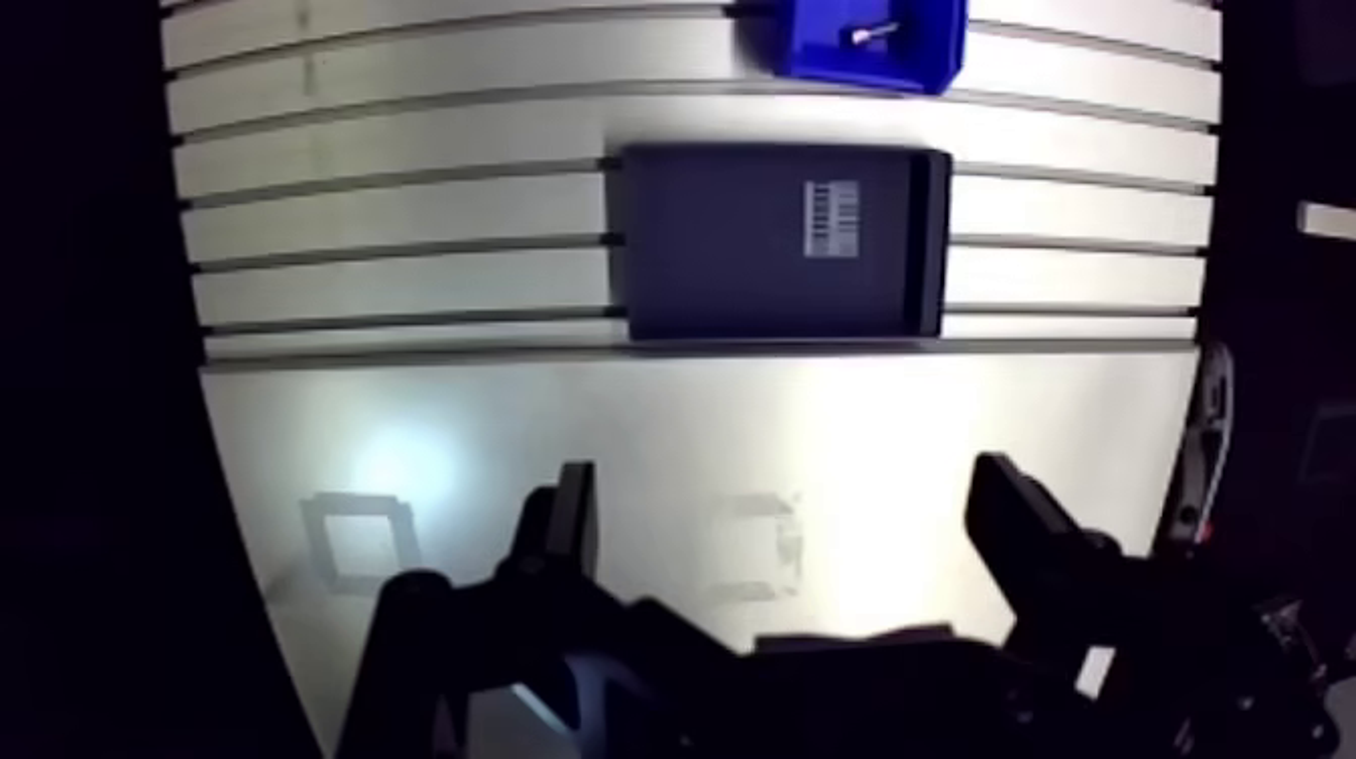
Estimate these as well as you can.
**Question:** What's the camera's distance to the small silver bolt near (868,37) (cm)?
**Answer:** 44 cm

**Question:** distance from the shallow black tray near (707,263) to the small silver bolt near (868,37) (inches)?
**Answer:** 7 in

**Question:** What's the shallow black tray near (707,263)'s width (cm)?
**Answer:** 13 cm

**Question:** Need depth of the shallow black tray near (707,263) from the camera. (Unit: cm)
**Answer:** 50 cm

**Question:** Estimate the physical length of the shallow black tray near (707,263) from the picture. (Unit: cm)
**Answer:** 23 cm

